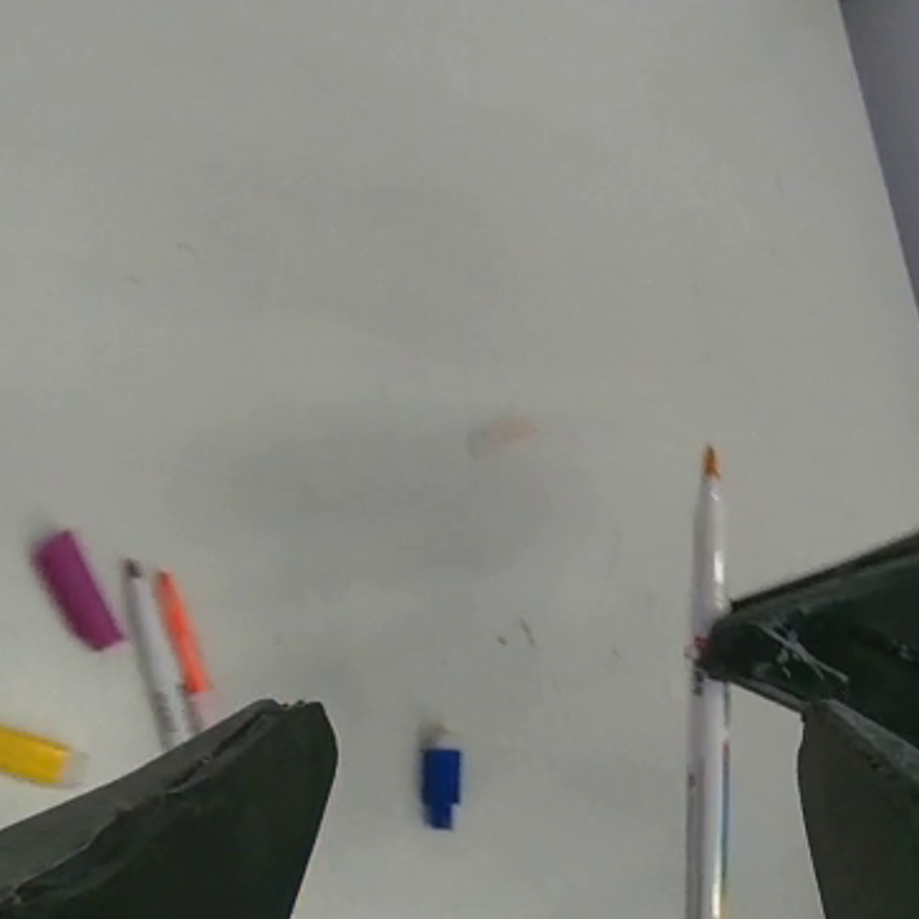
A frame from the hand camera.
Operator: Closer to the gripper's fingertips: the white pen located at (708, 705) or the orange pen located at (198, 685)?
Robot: white pen
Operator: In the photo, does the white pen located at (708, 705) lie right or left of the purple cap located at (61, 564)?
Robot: right
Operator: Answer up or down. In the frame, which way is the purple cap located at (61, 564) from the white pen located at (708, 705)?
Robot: up
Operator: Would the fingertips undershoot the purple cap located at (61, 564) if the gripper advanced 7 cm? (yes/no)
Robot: yes
